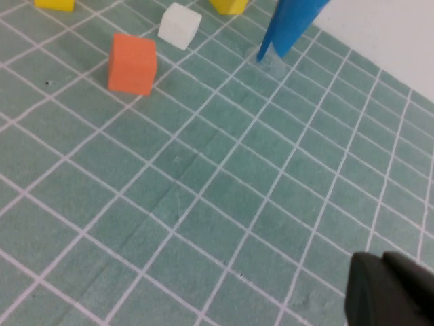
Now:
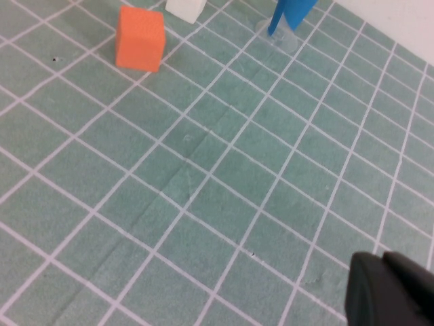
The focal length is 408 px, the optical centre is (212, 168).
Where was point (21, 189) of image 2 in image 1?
[11, 209]
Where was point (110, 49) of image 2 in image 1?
[103, 73]
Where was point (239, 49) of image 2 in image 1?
[229, 75]
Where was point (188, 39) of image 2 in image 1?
[180, 65]
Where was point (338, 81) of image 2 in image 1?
[325, 106]
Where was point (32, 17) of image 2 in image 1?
[27, 42]
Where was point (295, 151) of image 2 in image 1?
[282, 173]
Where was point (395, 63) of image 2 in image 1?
[380, 89]
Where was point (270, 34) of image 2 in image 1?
[259, 60]
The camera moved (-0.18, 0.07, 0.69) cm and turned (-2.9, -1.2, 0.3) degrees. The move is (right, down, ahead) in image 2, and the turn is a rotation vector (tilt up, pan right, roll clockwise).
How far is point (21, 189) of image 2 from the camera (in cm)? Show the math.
Same point in image 1: (11, 209)
Lens distortion: small
With the camera's turn undone = (11, 209) rotated by (2.9, 1.2, -0.3) degrees = (22, 189)
Parallax in x = 22 - 21 = 1 px, too small to triangulate
Depth by eye ≈ 26.8 cm
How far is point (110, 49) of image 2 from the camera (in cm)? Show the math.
Same point in image 1: (103, 73)
Lens distortion: small
With the camera's turn undone = (103, 73) rotated by (2.9, 1.2, -0.3) degrees = (110, 52)
Parallax in y = 52 - 49 = 3 px, too small to triangulate
Depth by eye ≈ 36.6 cm
